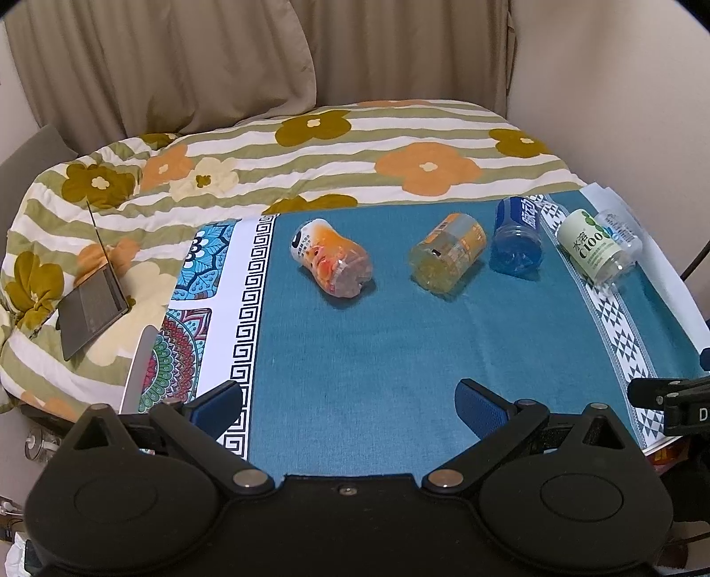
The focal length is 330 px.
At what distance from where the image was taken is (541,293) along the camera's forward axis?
34.6 centimetres

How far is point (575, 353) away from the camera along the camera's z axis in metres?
0.30

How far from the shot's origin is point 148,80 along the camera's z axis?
97.8 cm

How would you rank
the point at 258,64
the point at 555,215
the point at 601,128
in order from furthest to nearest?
the point at 258,64, the point at 601,128, the point at 555,215

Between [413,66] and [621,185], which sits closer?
[621,185]

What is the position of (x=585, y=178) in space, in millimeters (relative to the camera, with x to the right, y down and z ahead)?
(823, -452, 872)

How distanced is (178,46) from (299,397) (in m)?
1.46

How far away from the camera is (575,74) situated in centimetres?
71.0

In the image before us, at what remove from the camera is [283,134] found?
1.01 meters

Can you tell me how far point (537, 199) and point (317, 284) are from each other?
401 millimetres

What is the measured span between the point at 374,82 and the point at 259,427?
1.44m

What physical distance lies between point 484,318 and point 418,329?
7.5 centimetres

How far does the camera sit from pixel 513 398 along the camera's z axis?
0.28 metres

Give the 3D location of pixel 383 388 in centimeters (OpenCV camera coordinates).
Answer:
(3.2, 7.5, 30.0)

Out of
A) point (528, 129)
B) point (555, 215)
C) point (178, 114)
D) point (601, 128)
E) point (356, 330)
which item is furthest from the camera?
point (178, 114)

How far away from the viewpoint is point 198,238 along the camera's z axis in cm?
45.7

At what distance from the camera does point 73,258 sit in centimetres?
71.9

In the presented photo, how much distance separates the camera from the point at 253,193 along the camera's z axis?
0.85 metres

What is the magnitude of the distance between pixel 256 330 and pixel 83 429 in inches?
11.17

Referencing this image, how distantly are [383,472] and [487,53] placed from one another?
1.61 metres

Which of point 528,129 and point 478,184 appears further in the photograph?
point 528,129

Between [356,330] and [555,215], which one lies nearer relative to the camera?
[356,330]

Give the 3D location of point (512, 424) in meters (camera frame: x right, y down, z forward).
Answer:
(0.046, 0.033, 0.080)
